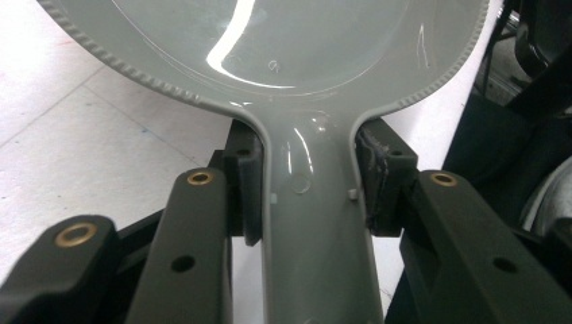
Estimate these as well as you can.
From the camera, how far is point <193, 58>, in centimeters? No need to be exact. 11 centimeters
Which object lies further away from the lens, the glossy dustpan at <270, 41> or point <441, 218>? the glossy dustpan at <270, 41>
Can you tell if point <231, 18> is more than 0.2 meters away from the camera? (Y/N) N
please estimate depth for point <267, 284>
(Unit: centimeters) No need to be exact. 8 centimeters
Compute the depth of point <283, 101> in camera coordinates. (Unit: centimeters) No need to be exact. 11 centimeters
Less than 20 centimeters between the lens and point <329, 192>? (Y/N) Y
